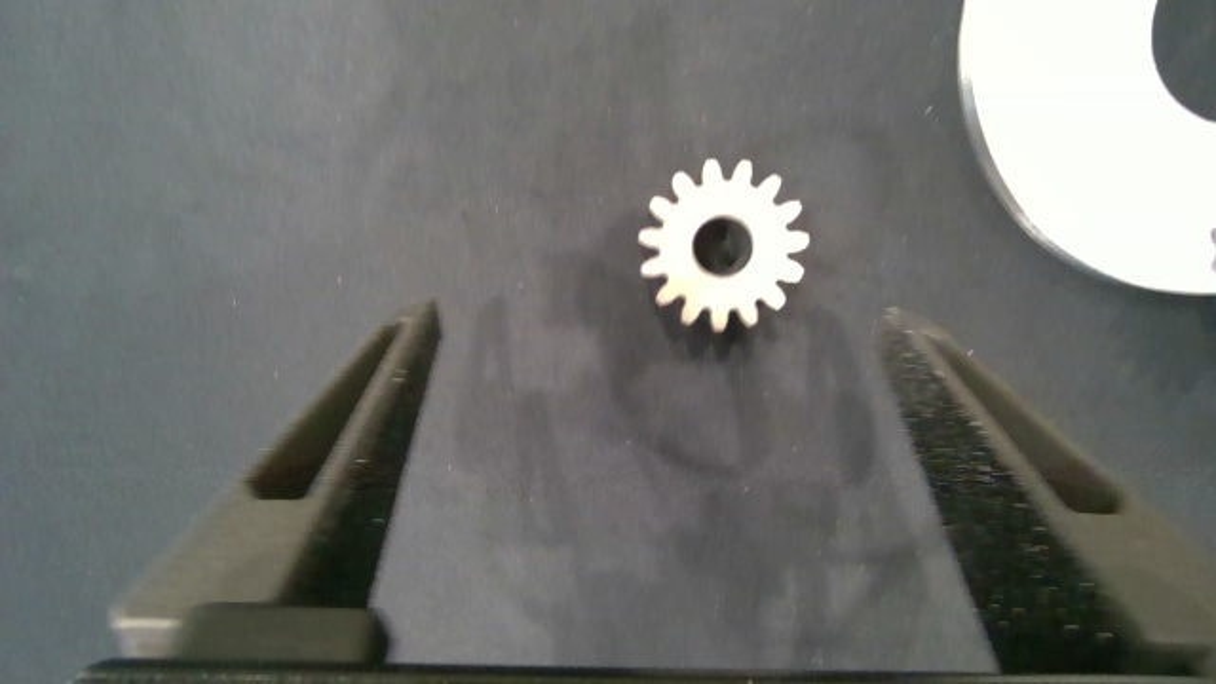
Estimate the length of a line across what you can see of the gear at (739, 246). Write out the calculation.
Real size ≈ 4.3 cm
Edge pixels: (645, 246), (806, 246)
Size in pixels = 806 - 645 = 161 px
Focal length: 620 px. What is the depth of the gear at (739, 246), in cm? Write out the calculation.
Distance = focal length * real size / size in pixels = 620 * 4.3 / 161 = 16.6 cm
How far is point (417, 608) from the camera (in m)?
0.201
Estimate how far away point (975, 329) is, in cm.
17.9
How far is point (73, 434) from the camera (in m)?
0.194
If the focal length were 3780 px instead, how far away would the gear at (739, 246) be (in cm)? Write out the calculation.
Distance = focal length * real size / size in pixels = 3780 * 4.3 / 161 = 101.0 cm
